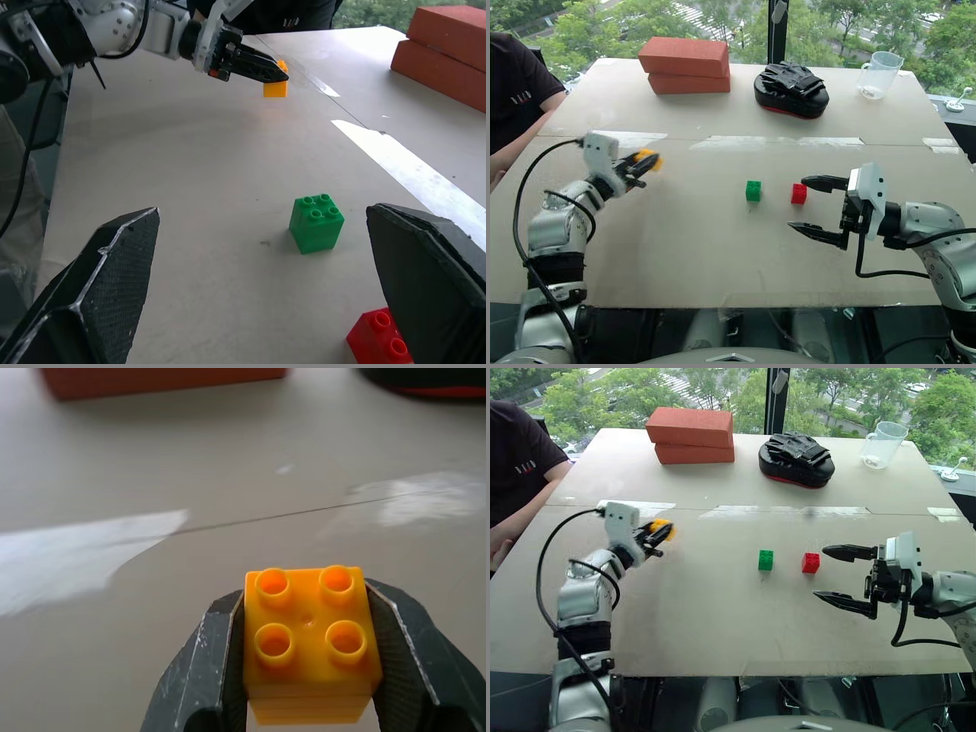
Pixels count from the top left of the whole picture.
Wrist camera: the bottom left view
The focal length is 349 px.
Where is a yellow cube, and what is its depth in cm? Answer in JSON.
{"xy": [310, 641], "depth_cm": 8.2}
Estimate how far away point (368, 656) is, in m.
0.079
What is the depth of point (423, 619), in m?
0.072
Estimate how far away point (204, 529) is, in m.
0.197
